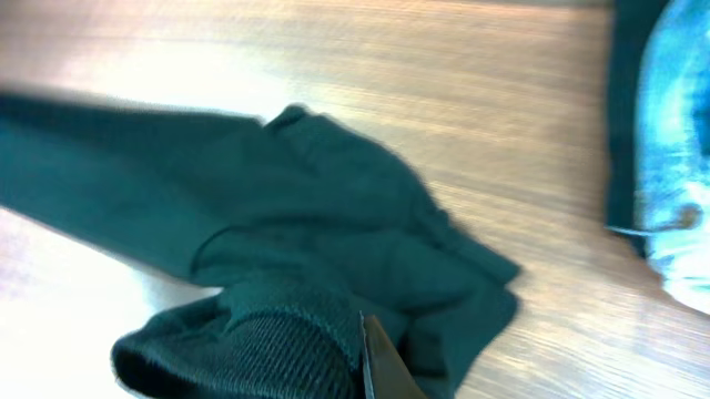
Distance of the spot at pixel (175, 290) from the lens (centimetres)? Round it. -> about 39 centimetres
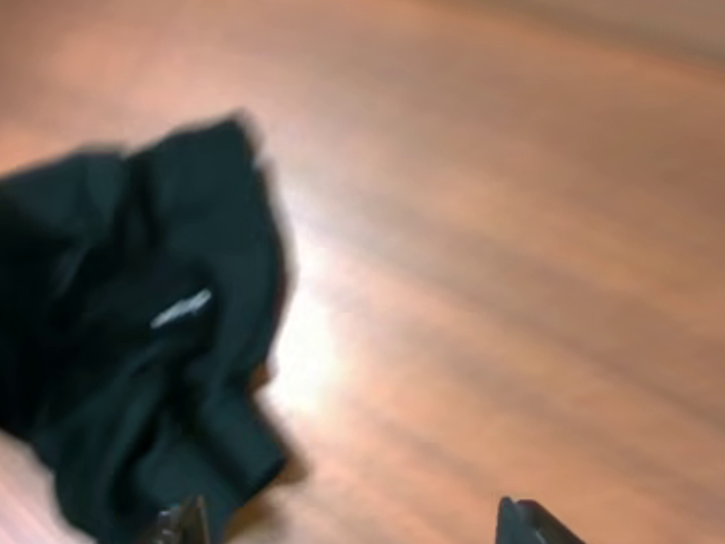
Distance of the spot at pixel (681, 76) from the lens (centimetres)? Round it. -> about 46 centimetres
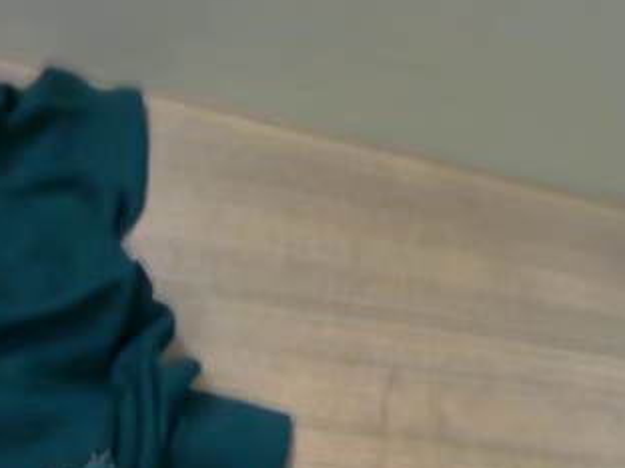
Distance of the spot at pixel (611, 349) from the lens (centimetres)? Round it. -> about 47 centimetres
